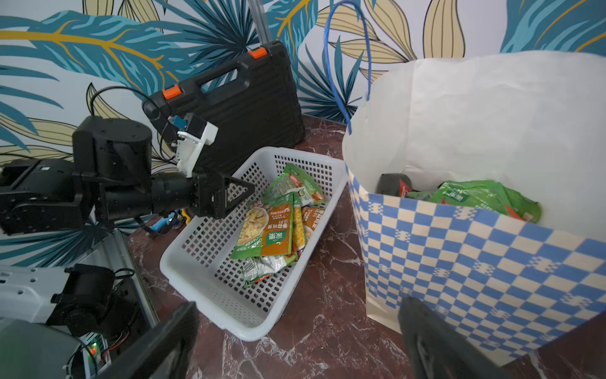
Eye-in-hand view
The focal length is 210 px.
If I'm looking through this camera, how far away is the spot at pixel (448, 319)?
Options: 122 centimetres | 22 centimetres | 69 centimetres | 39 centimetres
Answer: 22 centimetres
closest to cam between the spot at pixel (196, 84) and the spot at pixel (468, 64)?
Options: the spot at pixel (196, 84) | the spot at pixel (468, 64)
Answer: the spot at pixel (468, 64)
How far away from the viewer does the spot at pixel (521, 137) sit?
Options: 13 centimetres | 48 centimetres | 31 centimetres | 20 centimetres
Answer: 31 centimetres
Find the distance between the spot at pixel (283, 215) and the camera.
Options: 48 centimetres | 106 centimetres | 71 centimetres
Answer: 48 centimetres
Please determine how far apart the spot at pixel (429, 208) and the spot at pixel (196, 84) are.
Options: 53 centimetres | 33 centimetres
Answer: 53 centimetres
